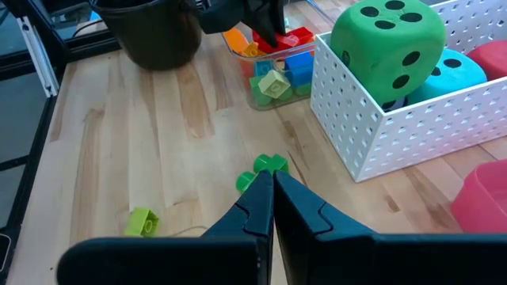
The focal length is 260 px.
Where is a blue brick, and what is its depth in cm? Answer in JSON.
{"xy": [298, 62], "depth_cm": 36.8}
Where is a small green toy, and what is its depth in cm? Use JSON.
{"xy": [143, 218], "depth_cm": 28.6}
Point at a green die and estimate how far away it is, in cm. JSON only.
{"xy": [388, 35], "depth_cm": 22.0}
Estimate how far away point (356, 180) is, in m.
0.311
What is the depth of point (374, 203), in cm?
30.0
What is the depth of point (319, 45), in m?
0.303
